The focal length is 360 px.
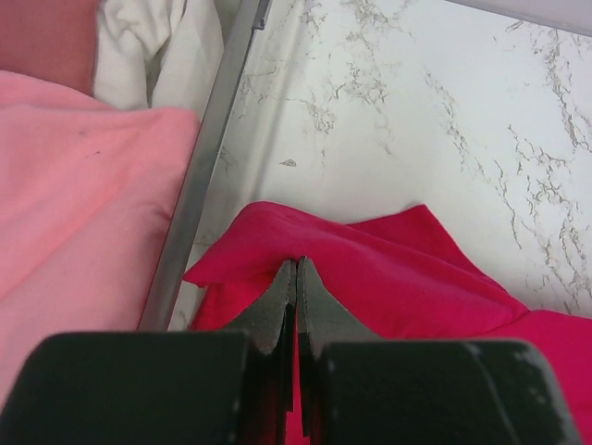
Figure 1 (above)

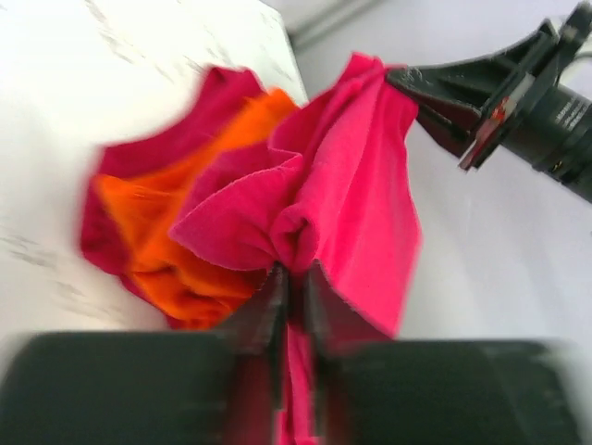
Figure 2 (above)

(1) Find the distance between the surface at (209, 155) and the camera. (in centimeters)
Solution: roughly 24.0 centimeters
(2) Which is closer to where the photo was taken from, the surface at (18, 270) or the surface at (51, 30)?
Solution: the surface at (18, 270)
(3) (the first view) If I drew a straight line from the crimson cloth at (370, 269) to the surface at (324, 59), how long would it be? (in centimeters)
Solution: roughly 17.2 centimeters
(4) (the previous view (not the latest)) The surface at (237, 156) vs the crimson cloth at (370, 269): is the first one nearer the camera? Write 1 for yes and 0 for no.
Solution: 0
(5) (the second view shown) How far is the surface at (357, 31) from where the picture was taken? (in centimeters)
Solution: roughly 49.0 centimeters
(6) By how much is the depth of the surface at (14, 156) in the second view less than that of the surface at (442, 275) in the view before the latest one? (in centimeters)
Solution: 6.9 centimeters
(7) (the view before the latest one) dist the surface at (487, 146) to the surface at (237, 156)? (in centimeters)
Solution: roughly 19.4 centimeters
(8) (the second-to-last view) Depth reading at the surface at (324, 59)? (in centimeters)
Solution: roughly 28.7 centimeters
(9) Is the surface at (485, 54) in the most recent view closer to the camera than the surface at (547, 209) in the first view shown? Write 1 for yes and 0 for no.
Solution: 0
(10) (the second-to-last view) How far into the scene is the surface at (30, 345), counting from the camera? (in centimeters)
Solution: roughly 15.6 centimeters
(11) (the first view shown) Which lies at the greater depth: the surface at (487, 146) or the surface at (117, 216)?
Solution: the surface at (487, 146)
